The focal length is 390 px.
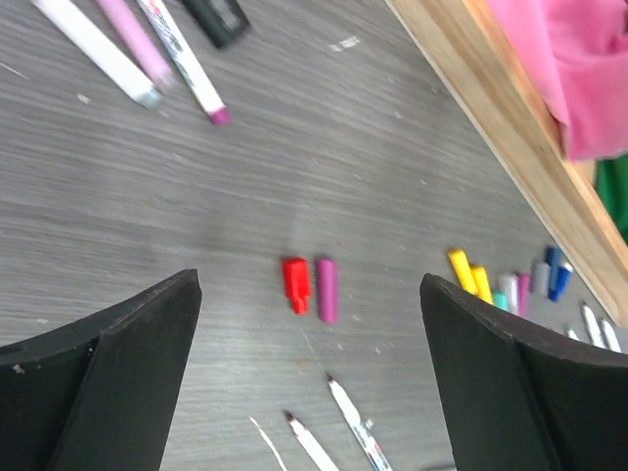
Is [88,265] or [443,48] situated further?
[443,48]

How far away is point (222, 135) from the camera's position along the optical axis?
21.9 centimetres

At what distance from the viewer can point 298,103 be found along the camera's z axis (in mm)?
241

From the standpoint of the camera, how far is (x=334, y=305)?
254 millimetres

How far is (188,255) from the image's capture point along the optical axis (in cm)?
21.5

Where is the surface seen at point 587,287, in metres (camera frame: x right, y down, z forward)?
(0.307, 0.059, 0.431)

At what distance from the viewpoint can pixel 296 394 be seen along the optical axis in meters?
0.256

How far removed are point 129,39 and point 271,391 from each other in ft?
0.694

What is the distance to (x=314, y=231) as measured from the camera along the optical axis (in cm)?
25.3

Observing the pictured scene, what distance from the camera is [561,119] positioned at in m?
0.278

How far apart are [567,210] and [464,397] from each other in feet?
1.004

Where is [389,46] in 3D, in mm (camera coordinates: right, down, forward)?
(53, -133, 271)

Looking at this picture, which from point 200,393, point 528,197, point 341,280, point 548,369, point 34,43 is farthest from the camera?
point 528,197

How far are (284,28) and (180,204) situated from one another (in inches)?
4.83

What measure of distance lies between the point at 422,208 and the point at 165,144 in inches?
7.44

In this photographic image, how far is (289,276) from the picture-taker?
0.237 meters

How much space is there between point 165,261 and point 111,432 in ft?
0.437

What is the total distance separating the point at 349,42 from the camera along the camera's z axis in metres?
0.255

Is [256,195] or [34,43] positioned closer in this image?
[34,43]

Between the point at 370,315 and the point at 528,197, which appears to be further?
the point at 528,197

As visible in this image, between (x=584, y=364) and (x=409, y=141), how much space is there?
244mm

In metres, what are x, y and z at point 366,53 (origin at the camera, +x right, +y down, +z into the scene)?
(0.035, -0.124, 0.263)

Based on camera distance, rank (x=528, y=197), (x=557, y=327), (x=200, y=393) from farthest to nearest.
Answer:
(x=557, y=327), (x=528, y=197), (x=200, y=393)
